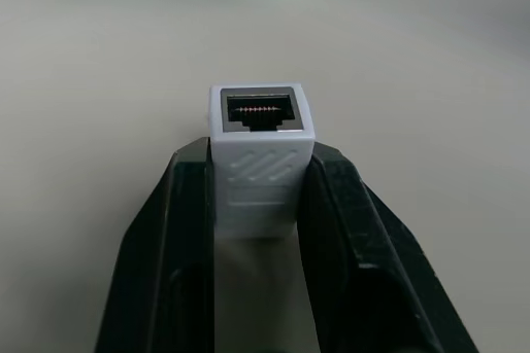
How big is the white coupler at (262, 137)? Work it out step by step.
Actual size ≈ 3.5 cm
Opposite edges: (260, 84), (266, 237)
Apparent size = √((266 - 260)² + (237 - 84)²) = 153 px
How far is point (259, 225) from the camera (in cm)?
9.1
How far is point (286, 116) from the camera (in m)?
0.086
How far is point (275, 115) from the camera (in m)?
0.085
